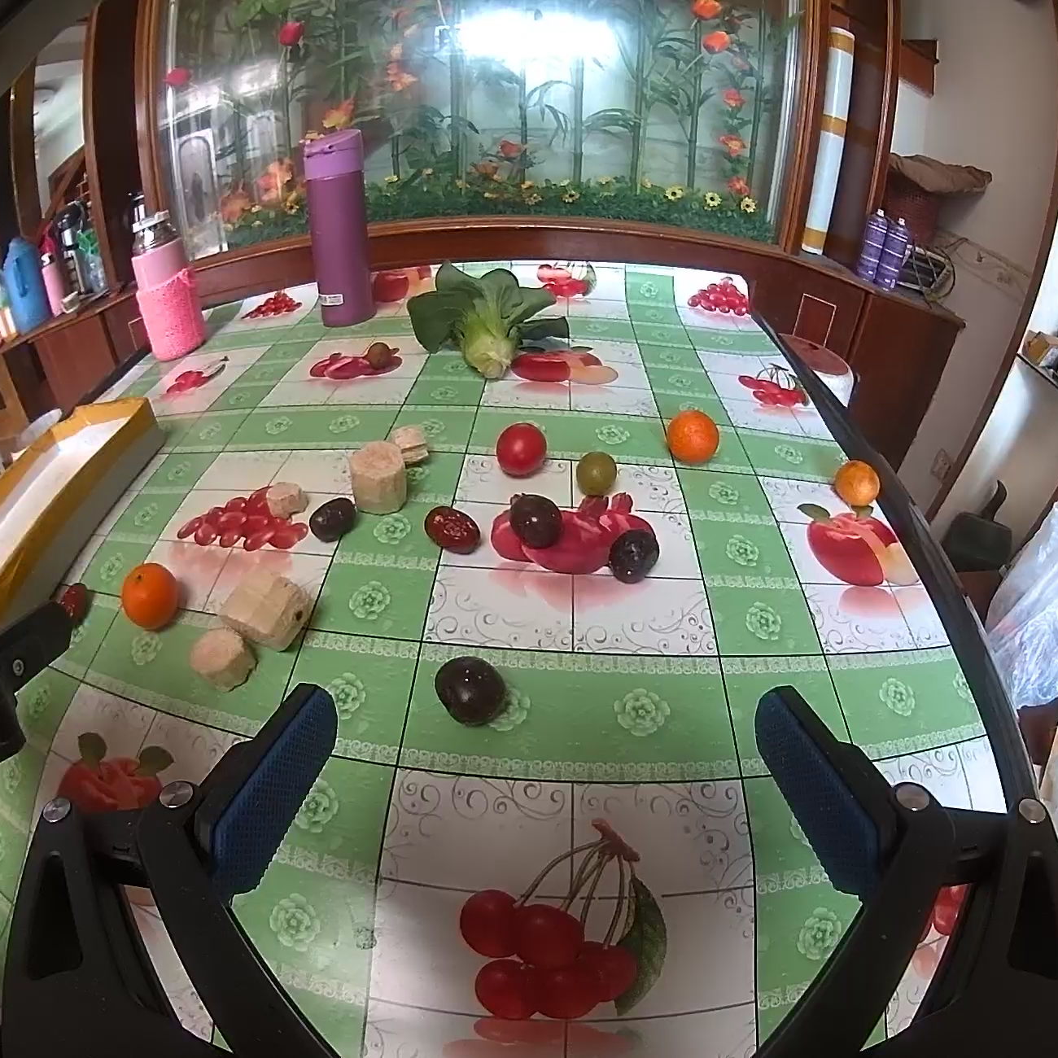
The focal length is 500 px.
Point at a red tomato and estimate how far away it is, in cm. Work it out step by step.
Location: (521, 448)
Edge pixels: (521, 422), (521, 478)
Span in pixels = 478 - 422 = 56 px
Real span ~ 3.3 cm
Depth = focal length * real span / span in pixels = 500 * 3.3 / 56 = 29.5 cm
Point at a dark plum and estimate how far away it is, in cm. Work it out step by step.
Location: (470, 690)
Edge pixels: (449, 660), (494, 719)
Span in pixels = sqrt((494 - 449)**2 + (719 - 660)**2) = 74 px
Real span ~ 2.9 cm
Depth = focal length * real span / span in pixels = 500 * 2.9 / 74 = 19.6 cm
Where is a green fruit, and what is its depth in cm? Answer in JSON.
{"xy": [596, 473], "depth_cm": 27.8}
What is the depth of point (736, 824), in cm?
15.8
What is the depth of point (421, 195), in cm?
104.2
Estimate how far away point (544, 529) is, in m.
0.250
